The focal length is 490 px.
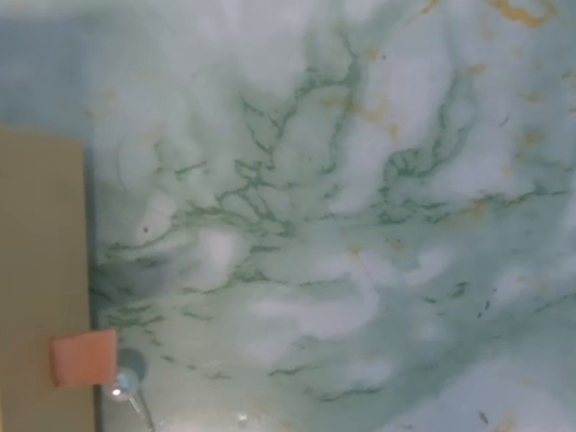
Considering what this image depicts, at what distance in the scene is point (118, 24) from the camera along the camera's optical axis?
11.9cm

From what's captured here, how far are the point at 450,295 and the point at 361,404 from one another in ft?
0.11

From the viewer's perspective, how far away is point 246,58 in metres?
0.12

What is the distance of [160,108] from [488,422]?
10.3 cm

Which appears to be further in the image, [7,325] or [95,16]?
[95,16]

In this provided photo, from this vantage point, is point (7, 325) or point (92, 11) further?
point (92, 11)

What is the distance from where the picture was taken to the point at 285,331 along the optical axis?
0.12 m

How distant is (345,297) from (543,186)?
0.168ft

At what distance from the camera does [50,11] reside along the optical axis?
0.12 meters

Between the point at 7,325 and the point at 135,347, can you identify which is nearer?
the point at 7,325

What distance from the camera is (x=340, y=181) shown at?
0.367 feet

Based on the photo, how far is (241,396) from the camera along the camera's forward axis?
0.12 meters

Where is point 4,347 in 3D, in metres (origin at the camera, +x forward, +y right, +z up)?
(0.096, -0.051, -0.023)

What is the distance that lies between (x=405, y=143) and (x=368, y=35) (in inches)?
0.91

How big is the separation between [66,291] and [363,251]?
0.213 ft

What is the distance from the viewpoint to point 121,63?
0.12 m

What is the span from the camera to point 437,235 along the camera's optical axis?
0.356 feet

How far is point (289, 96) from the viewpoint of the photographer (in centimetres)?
11.3

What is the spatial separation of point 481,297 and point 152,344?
8.0 cm

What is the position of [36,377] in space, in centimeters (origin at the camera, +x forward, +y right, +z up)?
(10.3, -4.9, -3.1)

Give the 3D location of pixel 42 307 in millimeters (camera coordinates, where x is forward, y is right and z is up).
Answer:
(104, -48, -18)
